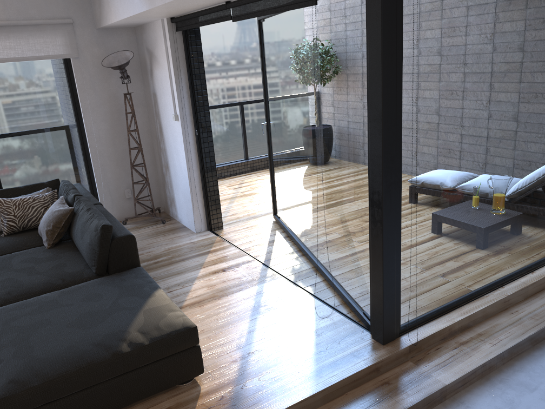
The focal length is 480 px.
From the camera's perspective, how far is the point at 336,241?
135 inches

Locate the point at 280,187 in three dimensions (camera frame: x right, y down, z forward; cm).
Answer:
(8, -17, 479)

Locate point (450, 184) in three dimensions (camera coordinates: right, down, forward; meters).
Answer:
(1.07, -0.12, 2.88)

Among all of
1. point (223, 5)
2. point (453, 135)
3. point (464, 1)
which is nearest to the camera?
point (464, 1)

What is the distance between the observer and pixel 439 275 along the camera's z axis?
3019 millimetres

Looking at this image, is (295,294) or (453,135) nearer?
(453,135)

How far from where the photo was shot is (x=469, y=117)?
9.29 feet

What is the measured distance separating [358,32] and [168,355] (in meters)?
1.99

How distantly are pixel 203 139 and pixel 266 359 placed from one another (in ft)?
8.40

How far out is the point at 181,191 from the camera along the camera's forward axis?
196 inches

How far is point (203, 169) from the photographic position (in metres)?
4.79

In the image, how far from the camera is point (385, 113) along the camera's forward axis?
2424 millimetres

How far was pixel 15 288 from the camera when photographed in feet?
10.2

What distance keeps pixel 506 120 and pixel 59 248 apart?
3337 mm

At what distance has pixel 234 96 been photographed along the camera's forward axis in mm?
42023

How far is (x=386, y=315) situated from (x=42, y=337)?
1878mm

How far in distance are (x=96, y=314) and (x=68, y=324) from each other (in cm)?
15

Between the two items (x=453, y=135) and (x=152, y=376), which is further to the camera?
(x=453, y=135)

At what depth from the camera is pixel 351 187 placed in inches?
118

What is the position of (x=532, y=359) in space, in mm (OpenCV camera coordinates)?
(1587, 945, 2903)

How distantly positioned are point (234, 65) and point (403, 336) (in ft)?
133

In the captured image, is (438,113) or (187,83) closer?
(438,113)

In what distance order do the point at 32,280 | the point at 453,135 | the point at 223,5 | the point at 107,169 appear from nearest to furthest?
the point at 453,135 → the point at 32,280 → the point at 223,5 → the point at 107,169
